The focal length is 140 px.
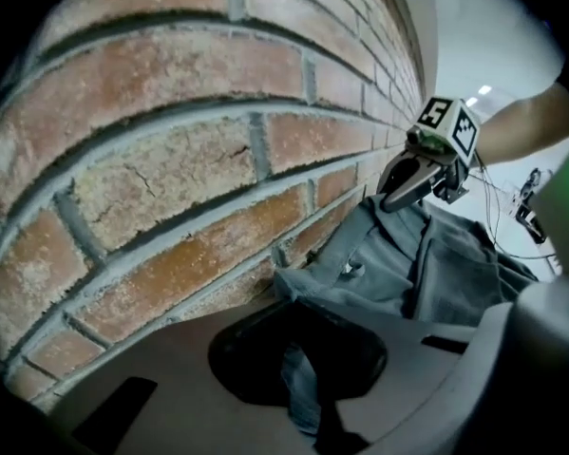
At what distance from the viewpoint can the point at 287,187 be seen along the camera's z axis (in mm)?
128

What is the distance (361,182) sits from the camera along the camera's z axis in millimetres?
251

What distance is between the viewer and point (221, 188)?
88 mm

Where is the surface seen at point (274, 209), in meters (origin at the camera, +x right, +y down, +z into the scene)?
(-0.009, -0.016, 0.128)

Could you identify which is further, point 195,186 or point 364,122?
point 364,122

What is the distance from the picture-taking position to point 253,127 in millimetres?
84

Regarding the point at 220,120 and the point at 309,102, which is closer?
the point at 220,120

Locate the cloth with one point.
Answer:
(429, 264)

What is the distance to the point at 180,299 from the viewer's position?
94 millimetres

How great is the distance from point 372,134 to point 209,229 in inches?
11.93

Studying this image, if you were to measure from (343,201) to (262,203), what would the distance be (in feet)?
0.521

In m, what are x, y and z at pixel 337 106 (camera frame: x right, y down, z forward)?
(0.058, -0.135, 0.126)

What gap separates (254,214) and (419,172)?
230 mm

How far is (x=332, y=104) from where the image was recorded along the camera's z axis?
119mm

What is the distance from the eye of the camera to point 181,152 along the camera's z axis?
6.3cm

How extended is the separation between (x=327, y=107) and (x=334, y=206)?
132mm

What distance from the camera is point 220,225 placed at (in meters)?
0.098

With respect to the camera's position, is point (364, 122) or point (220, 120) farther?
point (364, 122)
